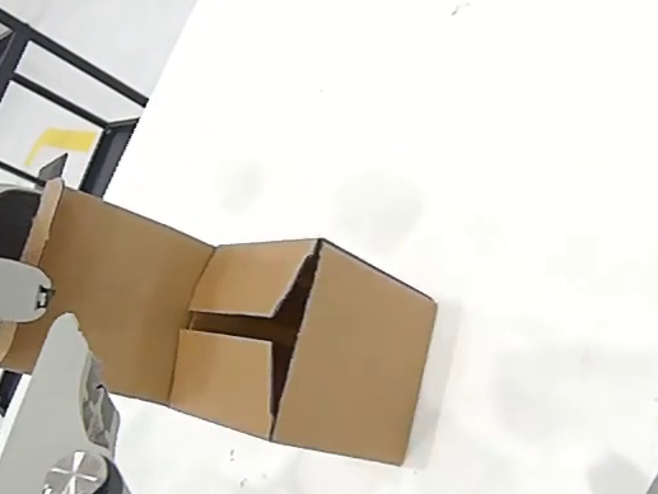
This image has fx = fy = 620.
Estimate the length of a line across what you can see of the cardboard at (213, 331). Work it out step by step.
Real size ≈ 7.9 cm
Edges: (191, 414), (237, 244)
Size in pixels = √((237 - 191)² + (414 - 244)²) = 176 px
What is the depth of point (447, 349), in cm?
29.9
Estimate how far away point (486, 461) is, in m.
0.27
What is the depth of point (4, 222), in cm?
26.6
